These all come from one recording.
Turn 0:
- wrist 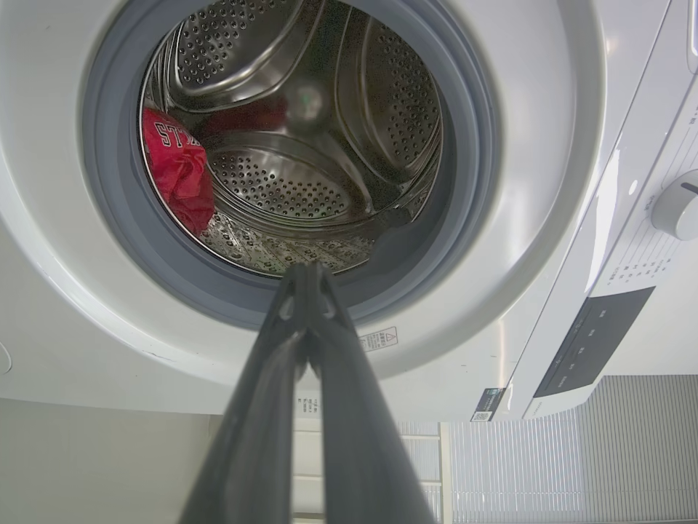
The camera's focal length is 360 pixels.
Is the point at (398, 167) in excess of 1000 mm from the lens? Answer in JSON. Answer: {"answer": false}
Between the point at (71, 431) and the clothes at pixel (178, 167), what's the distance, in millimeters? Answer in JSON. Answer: {"answer_mm": 639}
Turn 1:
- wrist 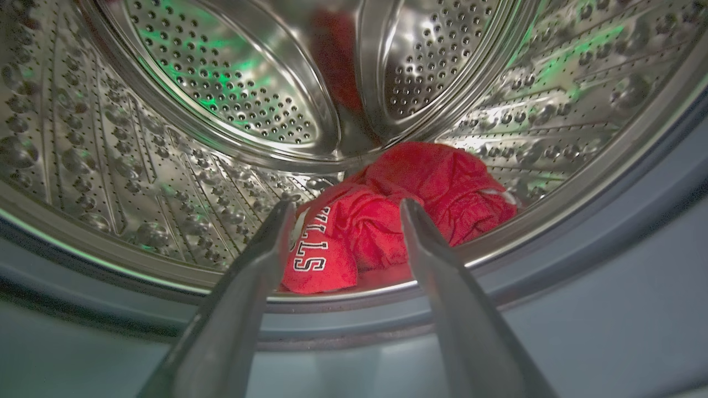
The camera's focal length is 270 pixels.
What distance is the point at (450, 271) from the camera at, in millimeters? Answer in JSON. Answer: {"answer_mm": 72}
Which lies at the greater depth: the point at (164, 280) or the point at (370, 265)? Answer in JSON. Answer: {"answer": "point at (370, 265)"}
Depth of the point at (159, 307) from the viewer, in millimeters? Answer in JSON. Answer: {"answer_mm": 148}
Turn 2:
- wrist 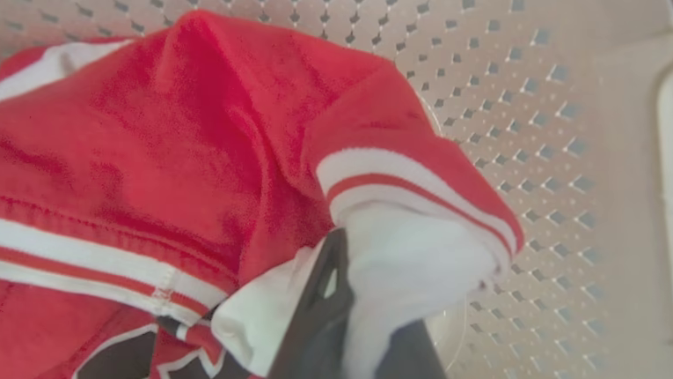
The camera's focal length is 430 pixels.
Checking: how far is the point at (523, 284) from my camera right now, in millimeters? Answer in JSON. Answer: {"answer_mm": 191}
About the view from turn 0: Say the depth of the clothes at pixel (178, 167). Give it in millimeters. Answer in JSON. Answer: {"answer_mm": 409}
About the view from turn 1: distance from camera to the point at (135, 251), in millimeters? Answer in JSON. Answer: {"answer_mm": 157}
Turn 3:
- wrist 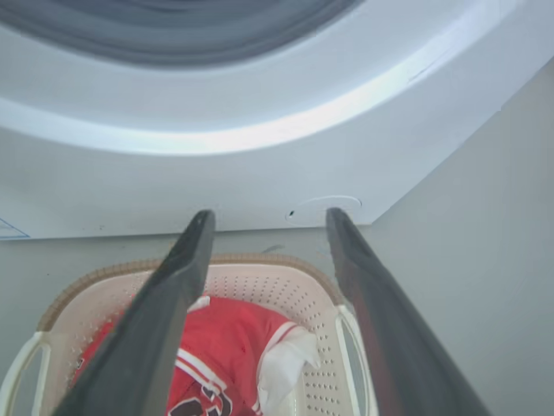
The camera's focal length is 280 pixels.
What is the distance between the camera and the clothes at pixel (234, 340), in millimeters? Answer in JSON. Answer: {"answer_mm": 328}
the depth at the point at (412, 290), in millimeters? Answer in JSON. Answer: {"answer_mm": 484}
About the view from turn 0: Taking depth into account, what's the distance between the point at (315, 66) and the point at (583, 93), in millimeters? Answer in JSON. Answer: {"answer_mm": 454}
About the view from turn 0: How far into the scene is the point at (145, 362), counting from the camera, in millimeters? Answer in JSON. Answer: {"answer_mm": 383}
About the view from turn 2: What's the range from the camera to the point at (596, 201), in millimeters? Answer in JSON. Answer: {"answer_mm": 145}
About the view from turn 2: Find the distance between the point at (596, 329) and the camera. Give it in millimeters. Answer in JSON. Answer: {"answer_mm": 149}
